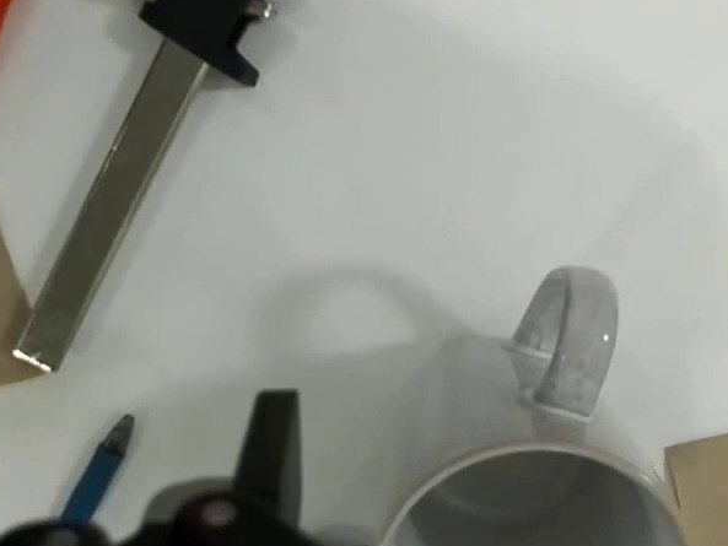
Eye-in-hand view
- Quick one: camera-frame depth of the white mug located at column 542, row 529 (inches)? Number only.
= 13.3
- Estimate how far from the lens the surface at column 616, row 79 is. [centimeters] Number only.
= 33.6
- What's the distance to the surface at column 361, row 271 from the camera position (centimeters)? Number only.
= 35.0
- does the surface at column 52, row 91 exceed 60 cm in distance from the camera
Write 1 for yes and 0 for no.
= 0
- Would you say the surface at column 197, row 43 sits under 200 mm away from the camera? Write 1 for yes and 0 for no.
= 0
